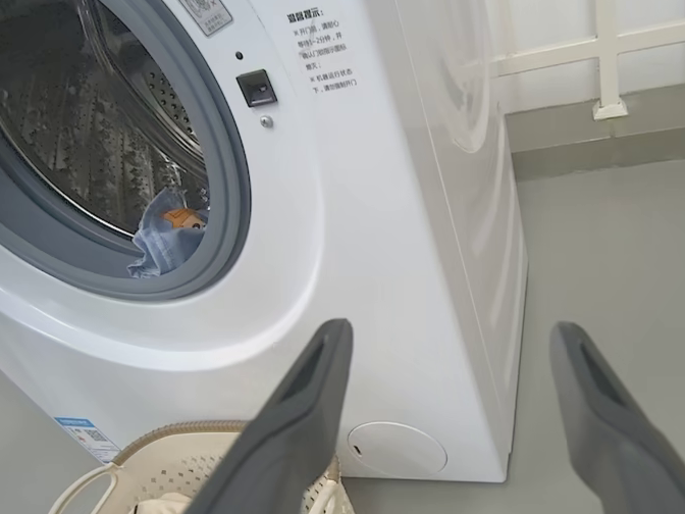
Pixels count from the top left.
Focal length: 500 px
**What's the range from the camera to point (47,358), in millimetres? Digits only.**
617

**What's the range from the camera to point (461,280), in millimetres? Digits only.**
402

**What's the range from the camera to point (536,487), in millimetres? Digits only.**
503

**What's the range from the camera to point (383,416), in millimetres? Digits only.**
491

**What's the range from the camera to point (241,24), in millimetres? Digits only.**
322

**What's the range from the camera to point (669,504), in millimetres? Digits only.**
61

